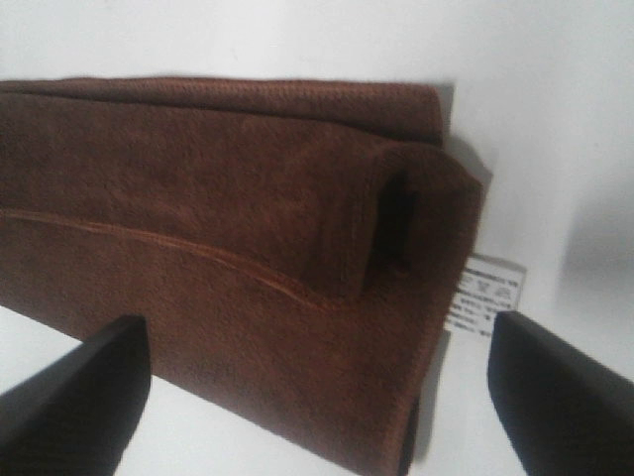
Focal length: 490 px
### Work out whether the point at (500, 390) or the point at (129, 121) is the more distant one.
Ranking the point at (500, 390) and the point at (129, 121) by depth, the farther comes out as the point at (129, 121).

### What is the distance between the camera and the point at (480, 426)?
The point at (480, 426) is at a depth of 180 millimetres.

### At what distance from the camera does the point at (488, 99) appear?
The camera is separated from the point at (488, 99) by 161 millimetres.

